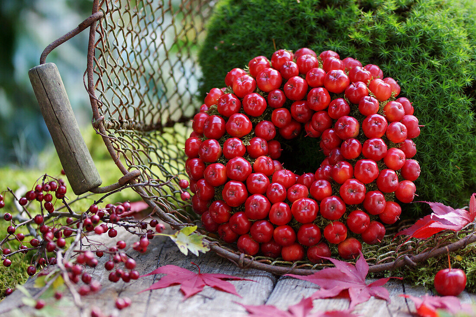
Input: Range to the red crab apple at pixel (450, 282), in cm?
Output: Approx. 40.4 cm
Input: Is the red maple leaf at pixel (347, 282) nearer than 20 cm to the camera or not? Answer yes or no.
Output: No
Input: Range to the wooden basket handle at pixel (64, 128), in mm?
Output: Approx. 455 mm
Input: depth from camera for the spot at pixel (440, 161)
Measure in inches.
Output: Approx. 20.4 in
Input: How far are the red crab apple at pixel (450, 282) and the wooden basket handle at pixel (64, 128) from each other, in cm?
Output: Approx. 36.1 cm
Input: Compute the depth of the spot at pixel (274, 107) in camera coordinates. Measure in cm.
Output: Approx. 49.6 cm
